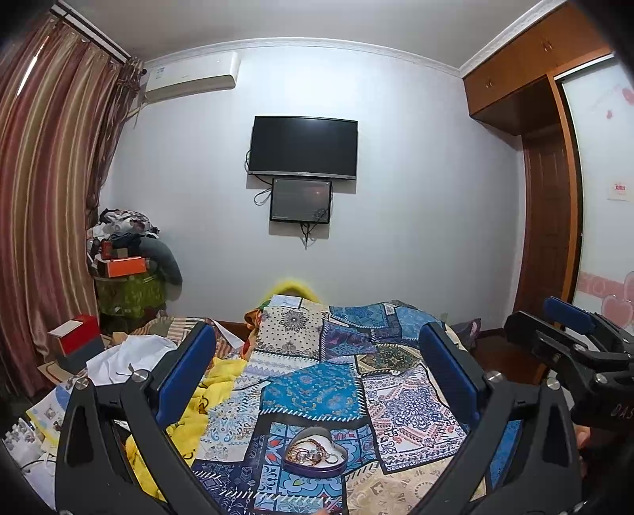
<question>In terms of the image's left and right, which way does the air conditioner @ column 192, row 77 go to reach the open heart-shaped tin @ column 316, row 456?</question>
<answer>Right.</answer>
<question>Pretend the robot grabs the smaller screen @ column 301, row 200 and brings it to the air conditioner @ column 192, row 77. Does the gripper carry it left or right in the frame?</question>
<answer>Left.</answer>
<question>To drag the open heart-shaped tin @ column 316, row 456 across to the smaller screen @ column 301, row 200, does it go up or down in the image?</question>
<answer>Up.</answer>
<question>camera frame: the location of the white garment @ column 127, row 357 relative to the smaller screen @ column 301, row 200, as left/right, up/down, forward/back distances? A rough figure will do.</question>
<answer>58 centimetres left, then 73 centimetres down, then 96 centimetres back.</answer>
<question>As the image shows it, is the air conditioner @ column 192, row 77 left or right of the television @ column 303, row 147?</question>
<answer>Left.</answer>
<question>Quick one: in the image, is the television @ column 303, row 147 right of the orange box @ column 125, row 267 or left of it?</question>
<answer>Right.</answer>
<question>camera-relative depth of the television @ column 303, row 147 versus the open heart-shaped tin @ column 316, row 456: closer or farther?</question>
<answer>Farther.</answer>
